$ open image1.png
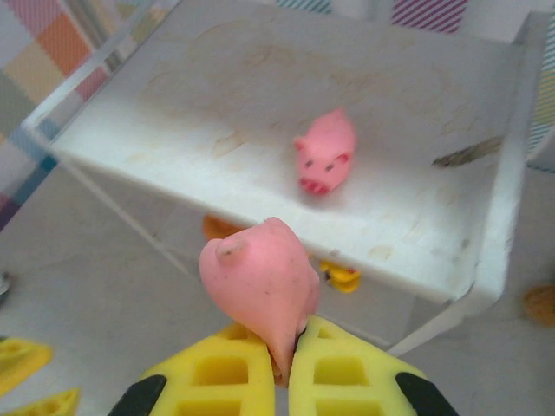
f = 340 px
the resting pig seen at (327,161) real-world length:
4.5 centimeters.
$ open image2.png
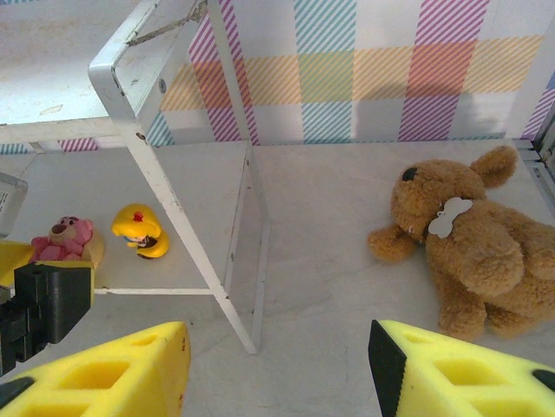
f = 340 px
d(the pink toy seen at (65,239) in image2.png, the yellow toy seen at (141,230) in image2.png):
8.0 centimeters.
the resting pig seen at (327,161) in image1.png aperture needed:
3.1 centimeters.
